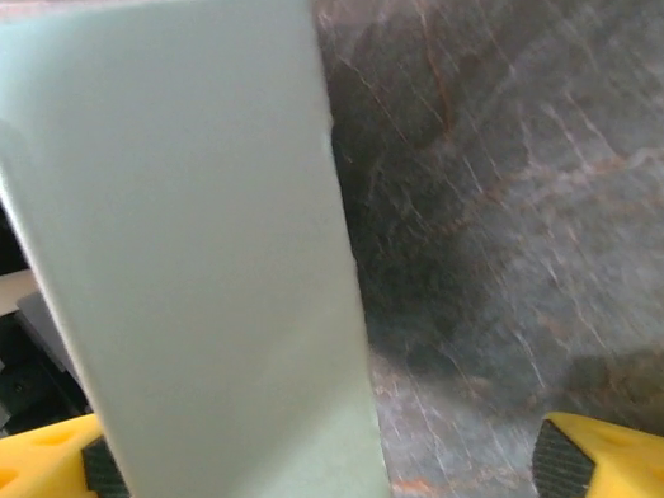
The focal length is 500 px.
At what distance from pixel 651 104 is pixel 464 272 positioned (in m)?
0.052

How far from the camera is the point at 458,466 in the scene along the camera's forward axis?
0.440ft

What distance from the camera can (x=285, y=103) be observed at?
0.219 feet

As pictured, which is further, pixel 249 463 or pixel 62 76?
pixel 249 463

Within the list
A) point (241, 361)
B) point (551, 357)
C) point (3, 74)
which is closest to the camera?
point (3, 74)

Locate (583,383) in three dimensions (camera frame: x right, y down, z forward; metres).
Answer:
(0.047, 0.025, 0.091)

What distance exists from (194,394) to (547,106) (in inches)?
2.83

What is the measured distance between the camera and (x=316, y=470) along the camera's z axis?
8.5 centimetres

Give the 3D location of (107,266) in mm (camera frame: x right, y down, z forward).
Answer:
(-28, 2, 61)

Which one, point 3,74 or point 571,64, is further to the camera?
point 571,64

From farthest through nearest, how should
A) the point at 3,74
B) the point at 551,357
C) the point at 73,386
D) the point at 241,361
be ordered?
the point at 73,386 > the point at 551,357 > the point at 241,361 > the point at 3,74

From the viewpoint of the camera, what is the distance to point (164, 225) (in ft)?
0.208

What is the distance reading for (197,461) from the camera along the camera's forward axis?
74mm

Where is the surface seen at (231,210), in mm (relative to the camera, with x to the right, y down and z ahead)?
(-14, -5, 67)

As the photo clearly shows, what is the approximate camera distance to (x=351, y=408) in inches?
3.34

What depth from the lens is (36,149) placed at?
0.054 m

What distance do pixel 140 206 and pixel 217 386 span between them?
2.9 centimetres

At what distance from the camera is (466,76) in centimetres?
9.4

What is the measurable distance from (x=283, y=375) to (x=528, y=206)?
5.3 centimetres

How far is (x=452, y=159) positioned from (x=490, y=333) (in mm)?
39

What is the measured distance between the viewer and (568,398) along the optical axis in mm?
96

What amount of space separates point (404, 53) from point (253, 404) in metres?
0.078

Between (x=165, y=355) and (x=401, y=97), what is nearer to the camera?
(x=165, y=355)
